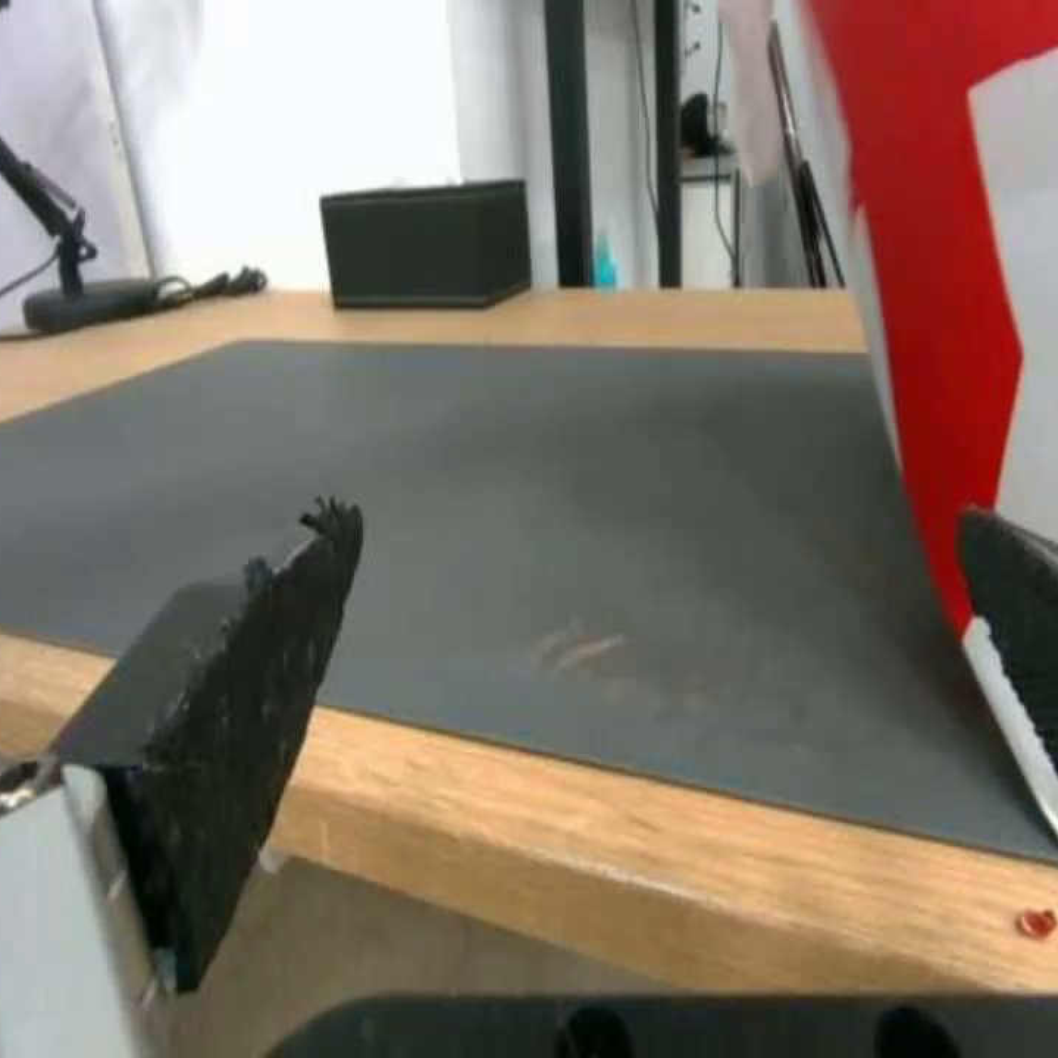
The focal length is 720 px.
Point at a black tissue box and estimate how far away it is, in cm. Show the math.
Position in the image: (437, 247)
Endpoints: (327, 256), (528, 240)
Size in pixels = sqrt((528 - 327)^2 + (256 - 240)^2) = 202 px
True size ≈ 22.7 cm
Depth = focal length * true size / size in pixels = 720 * 22.7 / 202 = 80.9 cm
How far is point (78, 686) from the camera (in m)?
0.258
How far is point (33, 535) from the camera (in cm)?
36.2
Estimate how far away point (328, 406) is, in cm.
50.8
